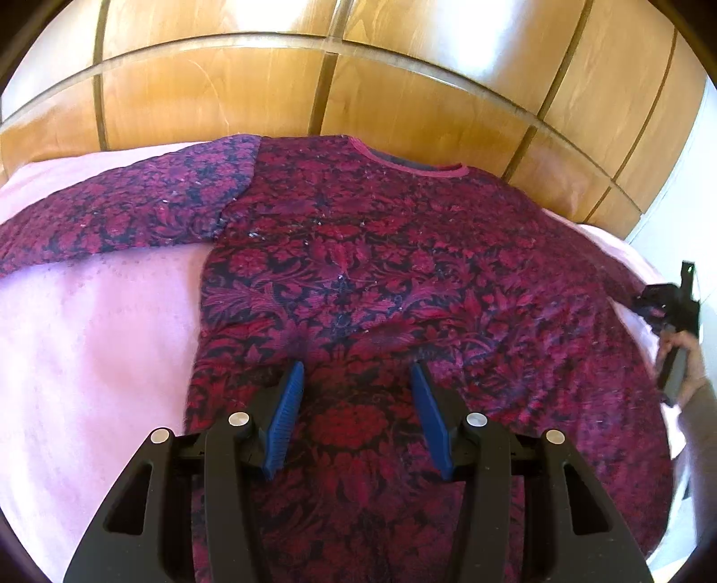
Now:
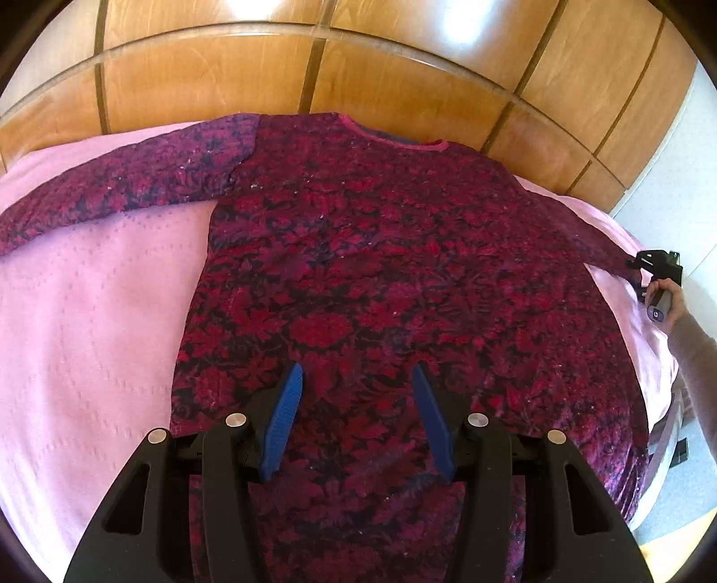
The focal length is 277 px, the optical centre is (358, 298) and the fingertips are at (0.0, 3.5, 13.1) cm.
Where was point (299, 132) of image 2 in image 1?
[305, 158]
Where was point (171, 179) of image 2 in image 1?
[151, 216]
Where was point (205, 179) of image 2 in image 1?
[191, 218]
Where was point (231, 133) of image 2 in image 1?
[226, 158]
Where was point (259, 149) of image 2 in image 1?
[259, 179]
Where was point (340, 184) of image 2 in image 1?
[359, 225]
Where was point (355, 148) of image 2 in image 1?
[371, 178]
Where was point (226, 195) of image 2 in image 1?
[217, 241]
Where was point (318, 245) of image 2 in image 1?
[337, 319]
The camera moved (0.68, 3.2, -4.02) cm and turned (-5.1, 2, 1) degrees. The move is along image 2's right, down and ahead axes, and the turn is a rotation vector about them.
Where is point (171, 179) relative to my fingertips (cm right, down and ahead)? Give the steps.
Match in image 1: (151, 216)
Lens distortion: noticeable, but triangulation still works here
Corrected for the turn = (151, 216) rotated by (5.1, -2, -1) degrees = (127, 190)
Parallax in x = 127 - 171 = -44 px
Pixels from centre = 127 - 358 = -231 px
Depth = (focal length * move right - pixels from centre * move ahead) / parallax = (277 * 0.68 - (-231) * (-4.02)) / (-44) = (188.36 - 928.62) / (-44) = -740.26 / (-44) = 16.8 cm
Right of the camera ~ -14.8 cm
Down from the camera ~ -9.4 cm
Offset = (right, down, depth) - fingertips = (-14.8, -9.4, 16.8) - (0.0, 3.5, 13.1) = (-14.8, -12.9, 3.7) cm
If I closed now, would that point be between the fingertips? no
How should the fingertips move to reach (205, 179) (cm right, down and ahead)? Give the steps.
Match in image 1: (191, 218)
Lens distortion: too large to triangulate
Estimated depth ~ 18.4 cm
Right of the camera ~ -12.3 cm
Down from the camera ~ -9.6 cm
Offset = (right, down, depth) - fingertips = (-12.3, -9.6, 18.4) - (0.0, 3.5, 13.1) = (-12.3, -13.1, 5.3) cm
If I closed now, would that point be between the fingertips? no
